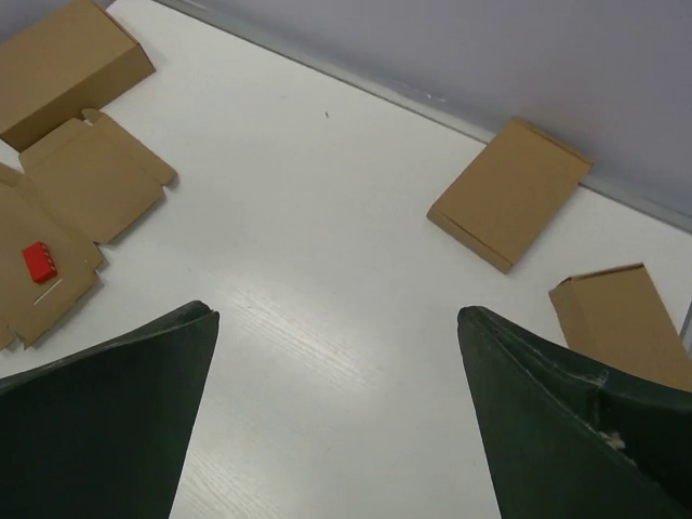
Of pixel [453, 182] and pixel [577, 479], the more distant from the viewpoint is pixel [453, 182].
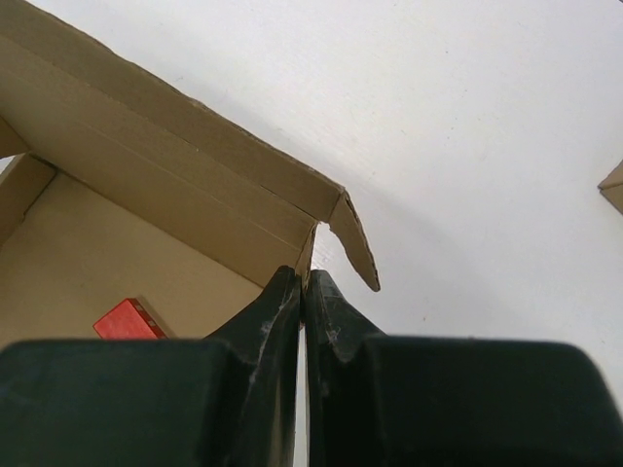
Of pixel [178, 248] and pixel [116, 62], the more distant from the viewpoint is pixel [178, 248].
